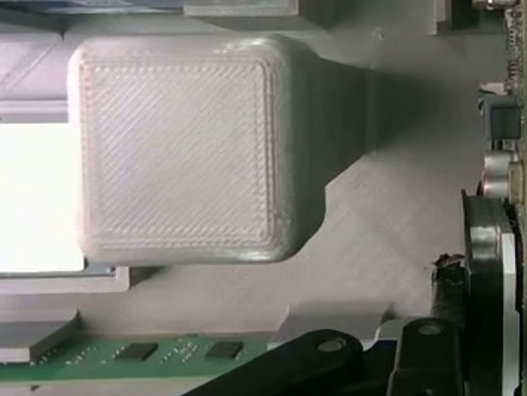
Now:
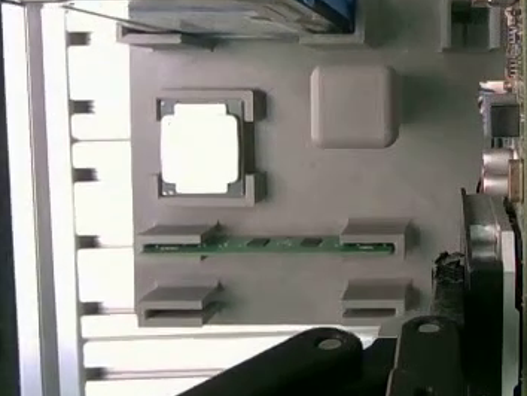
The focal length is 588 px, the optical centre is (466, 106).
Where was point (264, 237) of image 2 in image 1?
[150, 340]
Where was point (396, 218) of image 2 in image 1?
[367, 302]
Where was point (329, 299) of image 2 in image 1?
out of view
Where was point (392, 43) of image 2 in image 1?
[354, 21]
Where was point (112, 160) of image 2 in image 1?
out of view
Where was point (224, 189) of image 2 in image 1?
[78, 265]
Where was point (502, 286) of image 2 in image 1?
moved
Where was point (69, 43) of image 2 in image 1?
out of view
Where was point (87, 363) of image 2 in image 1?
out of view
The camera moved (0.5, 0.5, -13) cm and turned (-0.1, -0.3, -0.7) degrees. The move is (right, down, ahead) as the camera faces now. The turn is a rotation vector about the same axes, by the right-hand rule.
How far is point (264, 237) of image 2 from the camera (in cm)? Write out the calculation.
In image 1: (150, 340)
Lens distortion: small
With the camera's turn undone = (150, 340) rotated by (0.1, 0.3, 0.7) degrees = (151, 334)
Disparity in x = 151 - 264 = -113 px
Pixels from centre = 151 - 466 = -315 px
Depth = (focal length * move right - pixels from centre * move ahead) / disparity = (588 * 0.5 - (-315) * (-13)) / (-113) = (294 - 4095) / (-113) = -3801 / (-113) = 33.6 cm
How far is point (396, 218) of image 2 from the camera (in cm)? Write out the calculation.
In image 1: (367, 302)
Lens distortion: small
With the camera's turn undone = (367, 302) rotated by (0.1, 0.3, 0.7) degrees = (368, 299)
Disparity in y = 299 - 218 = 81 px
Pixels from centre = 299 - 106 = 193 px
Depth = (focal length * move down - pixels from centre * move ahead) / disparity = (588 * 0.5 - 193 * (-13)) / 81 = (294 - (-2509)) / 81 = 2803 / 81 = 34.6 cm
